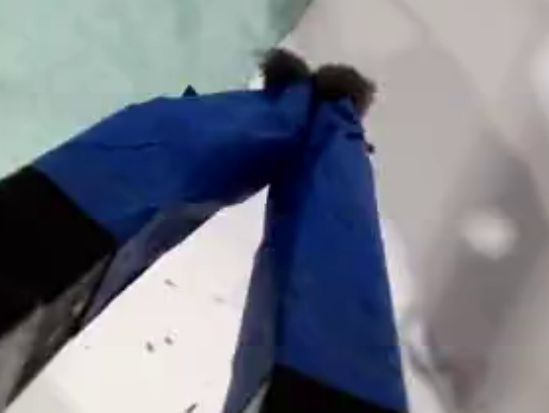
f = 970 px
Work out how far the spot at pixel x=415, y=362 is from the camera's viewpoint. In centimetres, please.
Approximately 29.4 cm
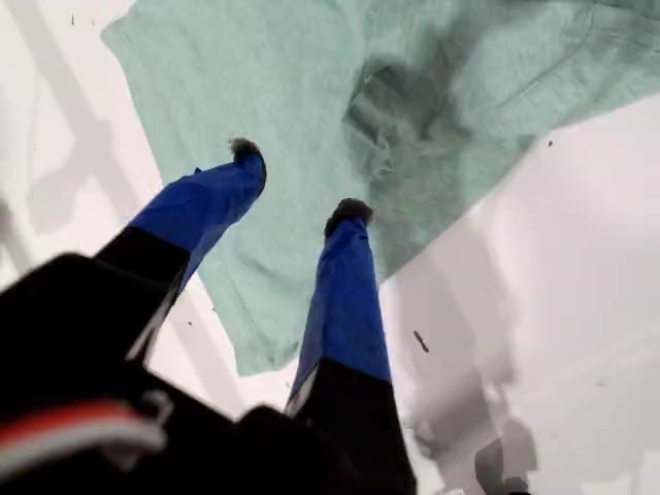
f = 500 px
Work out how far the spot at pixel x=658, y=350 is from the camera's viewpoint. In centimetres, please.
Approximately 27.9 cm
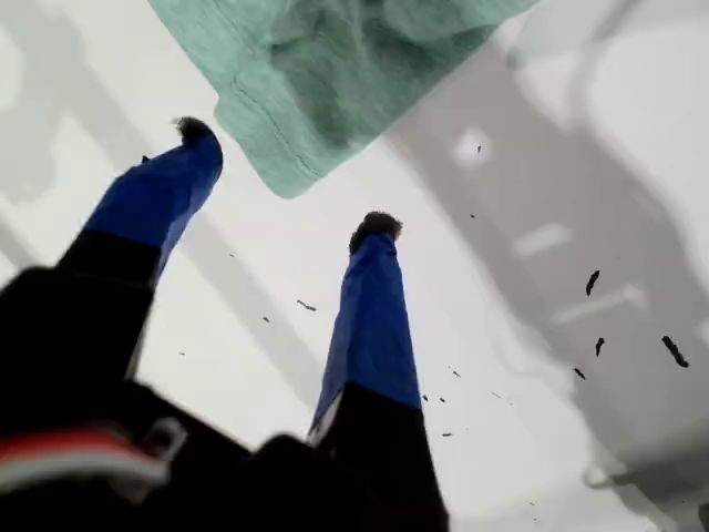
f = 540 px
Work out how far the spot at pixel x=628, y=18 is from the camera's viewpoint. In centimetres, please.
Approximately 15.0 cm
